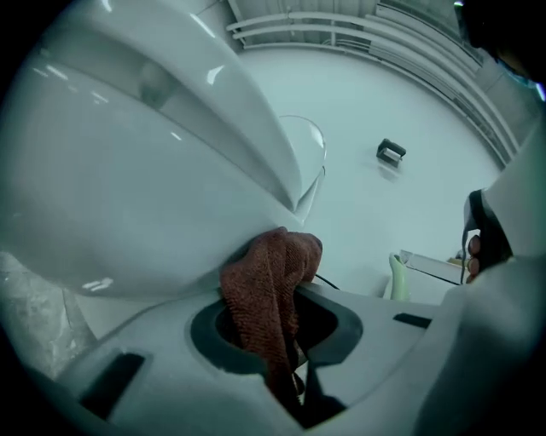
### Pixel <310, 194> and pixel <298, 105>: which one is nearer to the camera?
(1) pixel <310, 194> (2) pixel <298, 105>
1

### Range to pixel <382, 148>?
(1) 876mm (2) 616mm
2

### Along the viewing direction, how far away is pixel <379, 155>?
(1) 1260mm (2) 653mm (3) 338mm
2

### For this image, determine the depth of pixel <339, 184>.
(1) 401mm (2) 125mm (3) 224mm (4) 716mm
4

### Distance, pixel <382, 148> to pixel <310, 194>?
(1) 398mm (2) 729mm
2

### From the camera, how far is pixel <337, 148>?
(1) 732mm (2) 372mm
1

